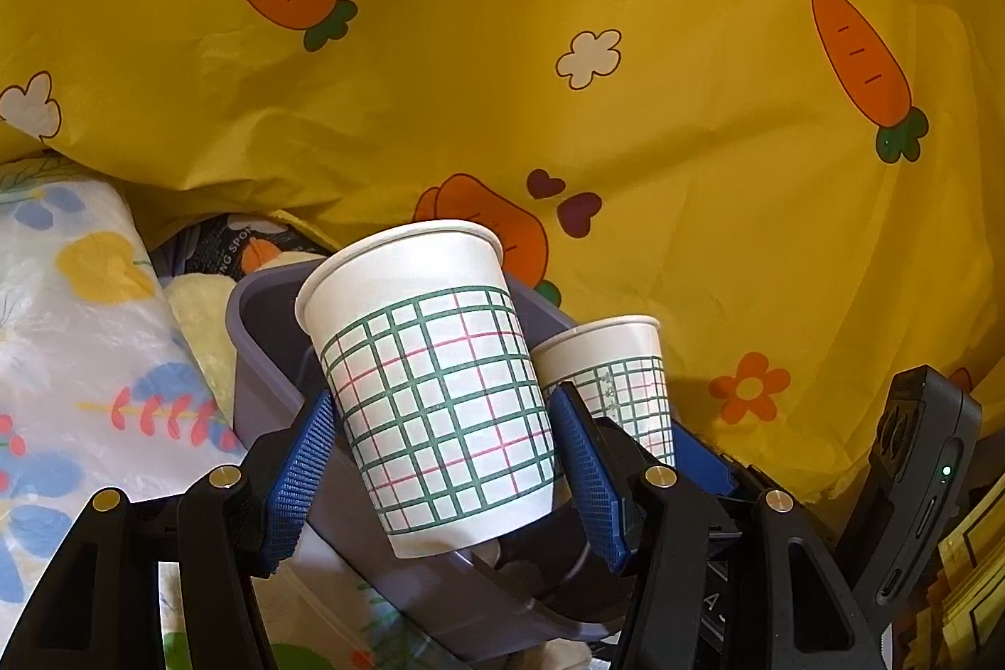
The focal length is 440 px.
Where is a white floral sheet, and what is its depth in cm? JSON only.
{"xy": [87, 371], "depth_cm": 17.8}
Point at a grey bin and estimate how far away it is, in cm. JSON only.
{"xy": [470, 609], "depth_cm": 13.5}
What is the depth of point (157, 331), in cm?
22.5
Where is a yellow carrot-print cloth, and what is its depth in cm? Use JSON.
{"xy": [715, 76], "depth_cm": 28.4}
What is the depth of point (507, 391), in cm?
9.9
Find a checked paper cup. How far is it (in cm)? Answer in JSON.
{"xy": [411, 323], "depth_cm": 10.0}
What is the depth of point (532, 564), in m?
0.221
